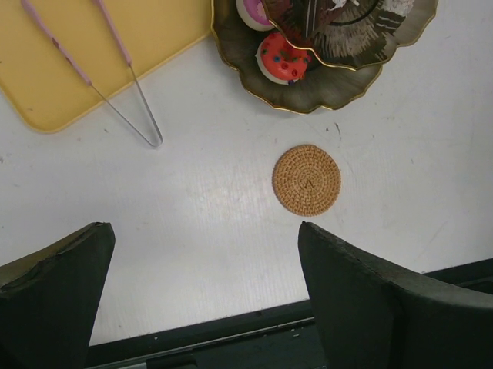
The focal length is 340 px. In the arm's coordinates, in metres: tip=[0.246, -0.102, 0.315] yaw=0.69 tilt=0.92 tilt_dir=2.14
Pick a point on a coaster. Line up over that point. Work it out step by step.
Coaster: pixel (305, 172)
Spot straight below the gripper: (172, 209)
Offset right in the picture ~ 0.184 m
Offset up in the picture ~ 0.050 m
Picture right, in the arm's axes = (cos(yaw), sin(yaw)) = (cos(0.69), sin(0.69)) = (0.771, 0.637)
Picture up, in the arm's axes = (-sin(yaw), cos(yaw)) = (-0.637, 0.771)
Move = offset right * picture right + offset up * picture up = 0.184 * (0.771, 0.637) + 0.050 * (-0.637, 0.771) = (0.110, 0.156) m
Target = tip + move = (0.246, -0.102) + (0.110, 0.156) = (0.356, 0.054) m
Distance to move = sqrt(0.110**2 + 0.156**2) = 0.191 m
Lined up before the move (within 0.02 m)? 0.191 >= 0.02, so no
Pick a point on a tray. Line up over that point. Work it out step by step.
Tray: pixel (162, 26)
Spot straight below the gripper: (172, 209)
Offset right in the picture ~ -0.013 m
Offset up in the picture ~ 0.242 m
Picture right, in the arm's axes = (cos(yaw), sin(yaw)) = (cos(0.69), sin(0.69)) = (0.771, 0.637)
Picture up, in the arm's axes = (-sin(yaw), cos(yaw)) = (-0.637, 0.771)
Move = offset right * picture right + offset up * picture up = -0.013 * (0.771, 0.637) + 0.242 * (-0.637, 0.771) = (-0.164, 0.178) m
Target = tip + move = (0.246, -0.102) + (-0.164, 0.178) = (0.082, 0.076) m
Distance to move = sqrt((-0.164)**2 + 0.178**2) = 0.242 m
Lined up before the move (within 0.02 m)? 0.242 >= 0.02, so no
